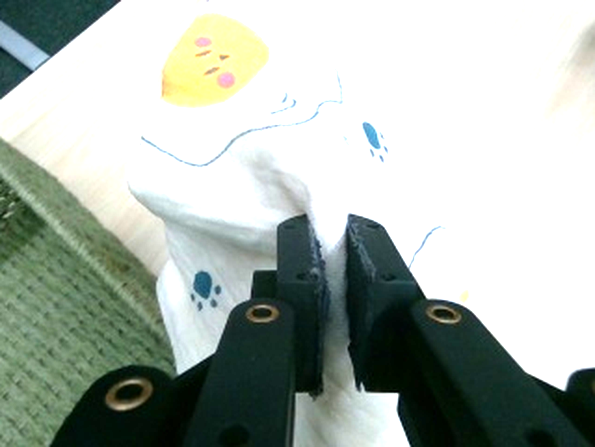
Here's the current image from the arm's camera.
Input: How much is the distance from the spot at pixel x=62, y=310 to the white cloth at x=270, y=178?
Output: 26.9 cm
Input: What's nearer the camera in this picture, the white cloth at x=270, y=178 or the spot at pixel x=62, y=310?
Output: the white cloth at x=270, y=178
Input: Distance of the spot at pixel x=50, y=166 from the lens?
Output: 35.1 cm
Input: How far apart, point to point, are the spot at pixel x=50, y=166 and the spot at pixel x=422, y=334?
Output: 37.8 cm
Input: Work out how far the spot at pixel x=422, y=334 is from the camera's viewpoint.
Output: 6.6 cm
